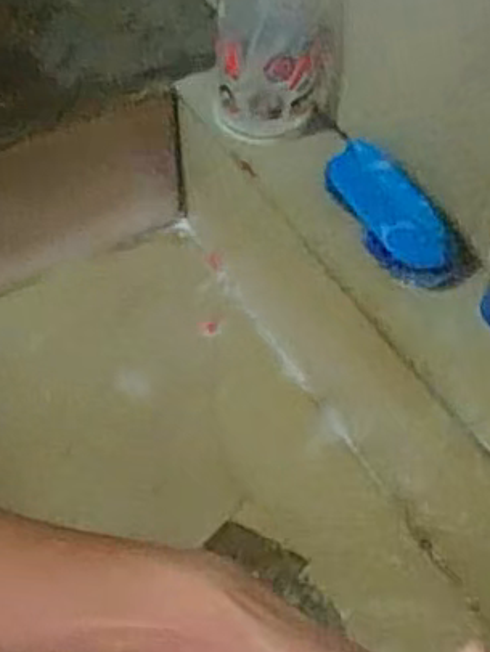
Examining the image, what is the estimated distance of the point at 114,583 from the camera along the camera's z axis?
16.74 inches

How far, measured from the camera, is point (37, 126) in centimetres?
79.8

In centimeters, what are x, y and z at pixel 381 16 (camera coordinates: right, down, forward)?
(10.6, -24.1, 74.5)

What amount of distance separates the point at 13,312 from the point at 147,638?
519mm

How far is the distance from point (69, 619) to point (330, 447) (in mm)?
454

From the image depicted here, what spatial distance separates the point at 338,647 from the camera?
1.354ft

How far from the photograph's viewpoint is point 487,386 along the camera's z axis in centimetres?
70.4

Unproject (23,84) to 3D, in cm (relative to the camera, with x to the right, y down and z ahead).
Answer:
(-20.1, -21.9, 84.6)

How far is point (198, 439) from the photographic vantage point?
0.89m

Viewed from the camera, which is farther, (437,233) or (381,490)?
(381,490)

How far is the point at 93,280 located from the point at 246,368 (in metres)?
0.17

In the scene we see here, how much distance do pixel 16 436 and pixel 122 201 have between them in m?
0.24

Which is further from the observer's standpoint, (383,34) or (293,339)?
(293,339)

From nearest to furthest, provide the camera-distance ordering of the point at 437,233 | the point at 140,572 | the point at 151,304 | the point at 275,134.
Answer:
the point at 140,572 → the point at 437,233 → the point at 275,134 → the point at 151,304

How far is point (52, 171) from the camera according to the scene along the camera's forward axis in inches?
32.23

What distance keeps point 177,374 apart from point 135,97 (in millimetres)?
259

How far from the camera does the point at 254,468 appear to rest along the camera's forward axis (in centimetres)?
86.8

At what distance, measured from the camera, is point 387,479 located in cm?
82.8

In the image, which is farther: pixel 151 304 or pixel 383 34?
pixel 151 304

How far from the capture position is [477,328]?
27.87 inches

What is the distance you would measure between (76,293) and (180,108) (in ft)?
0.68

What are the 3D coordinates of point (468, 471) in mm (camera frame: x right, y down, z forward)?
(179, 116, 801)

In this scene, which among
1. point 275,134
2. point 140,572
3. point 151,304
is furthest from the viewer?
point 151,304
